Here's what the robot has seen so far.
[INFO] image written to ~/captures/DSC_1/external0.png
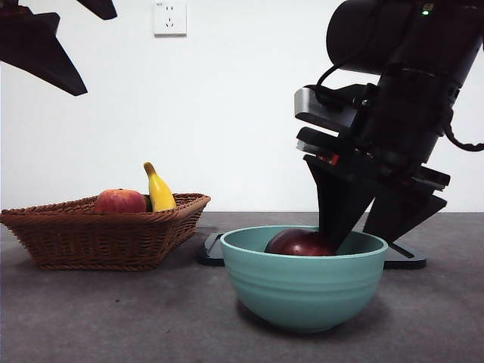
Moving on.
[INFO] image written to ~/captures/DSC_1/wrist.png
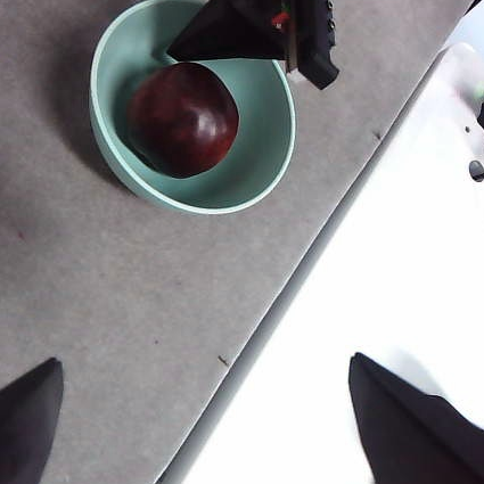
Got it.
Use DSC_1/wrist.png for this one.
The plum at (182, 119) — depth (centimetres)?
27.1
